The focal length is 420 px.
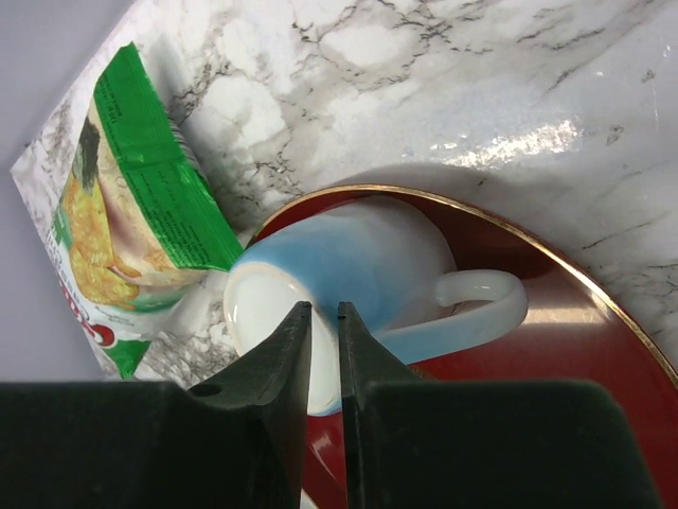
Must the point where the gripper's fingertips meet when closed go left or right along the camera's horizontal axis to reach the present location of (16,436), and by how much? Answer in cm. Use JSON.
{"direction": "left", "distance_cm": 1.9}

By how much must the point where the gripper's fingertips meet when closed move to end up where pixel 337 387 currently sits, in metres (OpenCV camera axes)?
(0.004, 0.033, 0.018)

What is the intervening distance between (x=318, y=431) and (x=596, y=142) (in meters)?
0.292

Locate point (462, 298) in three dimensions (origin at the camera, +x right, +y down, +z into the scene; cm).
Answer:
(5.6, 1.9, 19.2)

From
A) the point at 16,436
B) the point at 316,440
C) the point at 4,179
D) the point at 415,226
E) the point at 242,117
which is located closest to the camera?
the point at 16,436

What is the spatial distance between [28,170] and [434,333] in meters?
0.667

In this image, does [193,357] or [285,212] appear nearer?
[285,212]

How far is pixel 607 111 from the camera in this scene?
155mm

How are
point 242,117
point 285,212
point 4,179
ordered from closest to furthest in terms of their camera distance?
point 285,212 → point 242,117 → point 4,179

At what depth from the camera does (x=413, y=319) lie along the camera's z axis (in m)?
0.184

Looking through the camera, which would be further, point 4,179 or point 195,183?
point 4,179

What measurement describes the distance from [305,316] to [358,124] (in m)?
0.134

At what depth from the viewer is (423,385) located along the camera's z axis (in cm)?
3.4

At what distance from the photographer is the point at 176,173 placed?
0.283 metres

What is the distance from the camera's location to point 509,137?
0.590 feet

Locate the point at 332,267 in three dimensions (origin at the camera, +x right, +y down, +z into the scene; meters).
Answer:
(-0.004, 0.004, 0.166)

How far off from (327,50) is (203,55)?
10.9cm

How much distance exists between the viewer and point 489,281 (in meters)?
0.183

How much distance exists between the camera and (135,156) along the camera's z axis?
0.280 m

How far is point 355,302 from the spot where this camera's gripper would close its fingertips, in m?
0.020

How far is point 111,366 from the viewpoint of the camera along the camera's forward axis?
0.667 m

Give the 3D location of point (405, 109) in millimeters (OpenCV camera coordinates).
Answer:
(31, -73, 205)

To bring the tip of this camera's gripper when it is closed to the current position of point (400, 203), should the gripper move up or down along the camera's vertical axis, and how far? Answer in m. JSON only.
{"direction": "up", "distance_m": 0.046}

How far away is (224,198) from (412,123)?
17.5cm

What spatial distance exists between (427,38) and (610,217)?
4.35 inches

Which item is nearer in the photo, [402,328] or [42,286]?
[402,328]

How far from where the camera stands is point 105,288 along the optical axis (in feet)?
1.022
